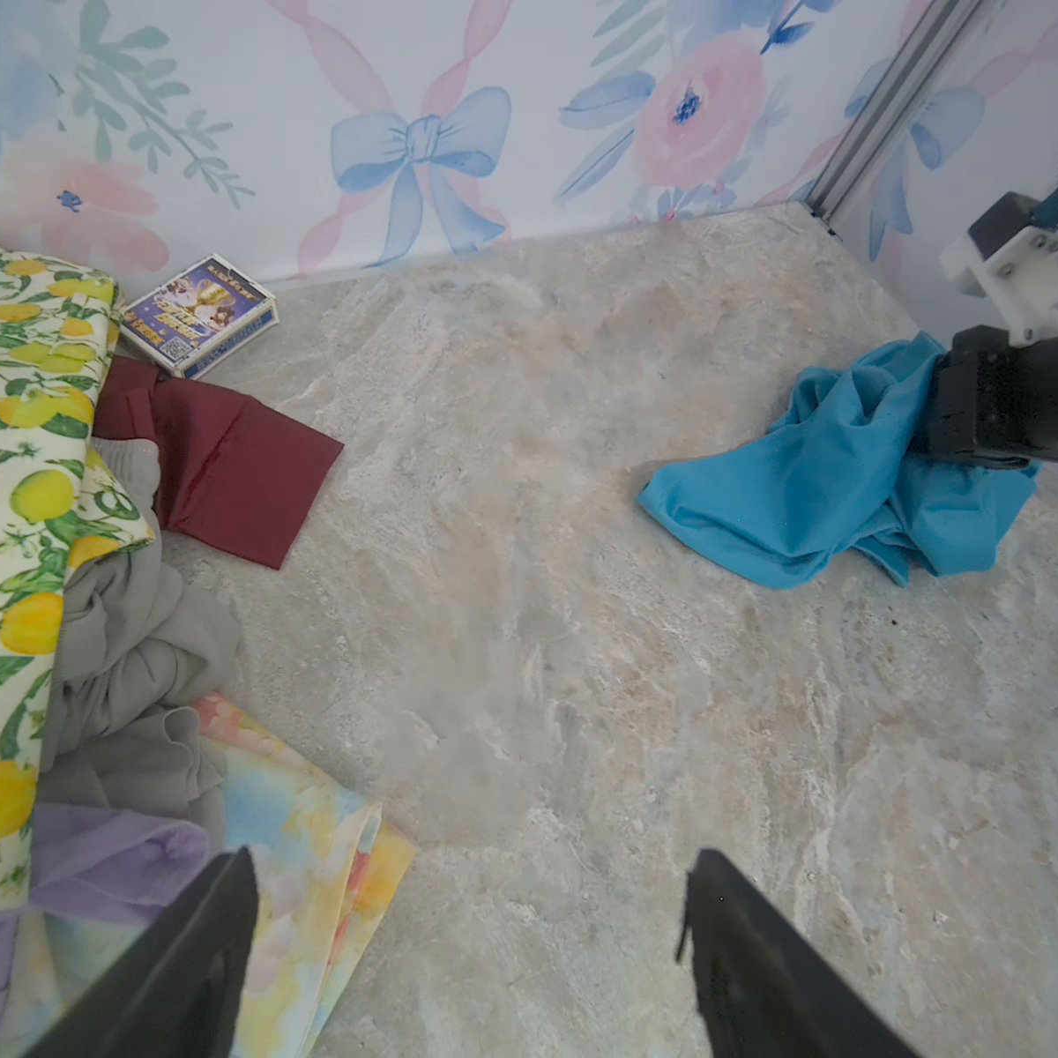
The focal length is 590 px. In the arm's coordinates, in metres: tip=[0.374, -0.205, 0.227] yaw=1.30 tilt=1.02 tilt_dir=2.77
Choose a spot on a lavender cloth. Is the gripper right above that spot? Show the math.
Lavender cloth: at (115, 865)
Spot straight below the gripper: (392, 916)
Gap right in the picture ≈ -0.108 m
Gap up in the picture ≈ 0.016 m
Picture right, in the arm's axes = (cos(yaw), sin(yaw)) = (cos(1.30), sin(1.30)) = (0.267, 0.964)
Picture up, in the arm's axes = (-sin(yaw), cos(yaw)) = (-0.964, 0.267)
Move = gap right * picture right + gap up * picture up = -0.108 * (0.267, 0.964) + 0.016 * (-0.964, 0.267) = (-0.044, -0.100) m
Target = tip + move = (0.374, -0.205) + (-0.044, -0.100) = (0.330, -0.305) m
Length of the move = sqrt((-0.044)^2 + (-0.100)^2) = 0.109 m
Lined up (within 0.02 m)? 0.109 >= 0.02, so no
